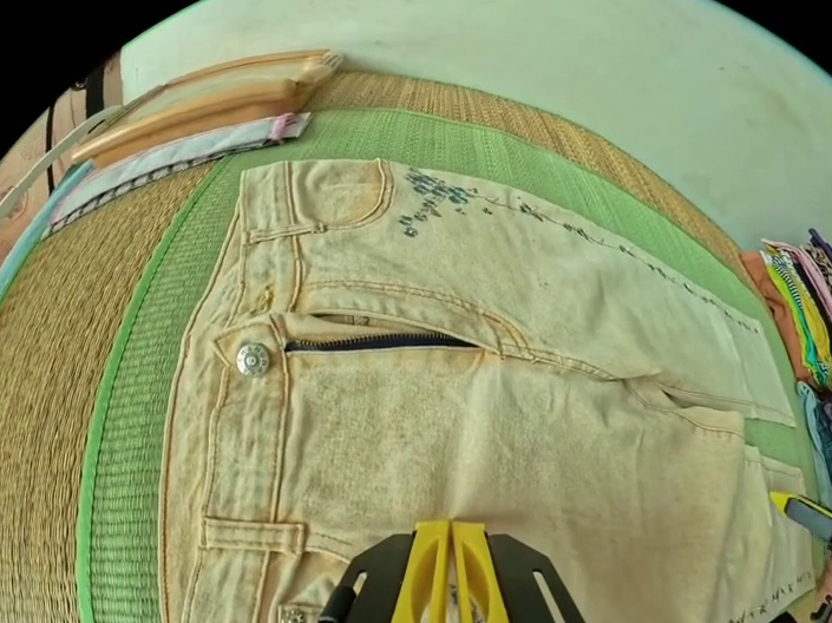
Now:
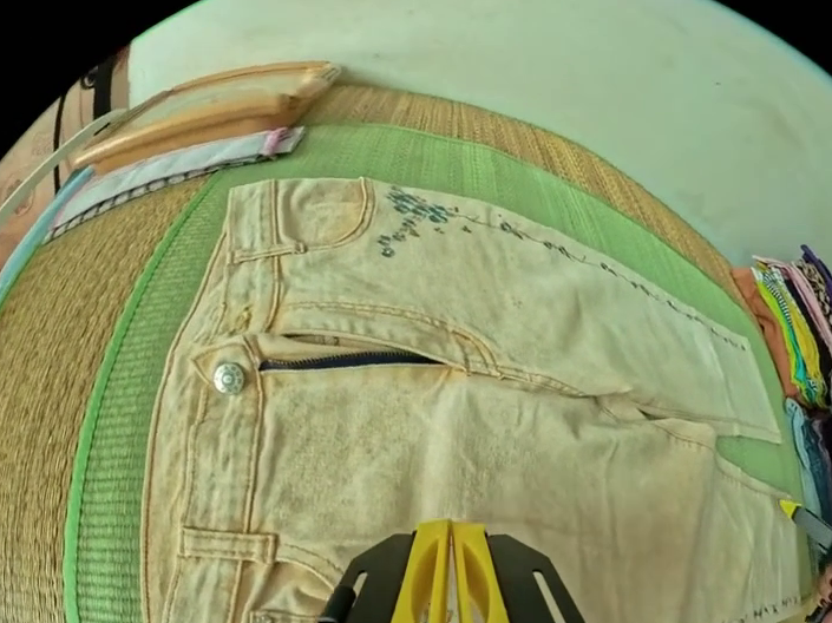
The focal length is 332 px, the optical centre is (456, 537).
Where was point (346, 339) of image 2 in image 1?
[377, 319]
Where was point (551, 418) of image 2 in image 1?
[582, 404]
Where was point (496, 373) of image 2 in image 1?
[529, 356]
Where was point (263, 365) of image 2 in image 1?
[289, 345]
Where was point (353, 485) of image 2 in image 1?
[386, 472]
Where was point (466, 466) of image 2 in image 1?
[503, 452]
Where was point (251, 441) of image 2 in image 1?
[278, 426]
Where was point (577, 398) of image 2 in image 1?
[607, 381]
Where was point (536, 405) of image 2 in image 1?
[567, 390]
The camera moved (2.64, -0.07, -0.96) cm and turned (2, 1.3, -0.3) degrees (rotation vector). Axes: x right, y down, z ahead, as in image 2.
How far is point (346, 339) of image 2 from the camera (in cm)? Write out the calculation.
In image 1: (377, 319)
Lens distortion: too large to triangulate
Depth by eye ≈ 26.8 cm
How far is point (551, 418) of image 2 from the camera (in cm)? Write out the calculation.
In image 1: (582, 404)
Lens distortion: too large to triangulate
Depth by eye ≈ 34.9 cm
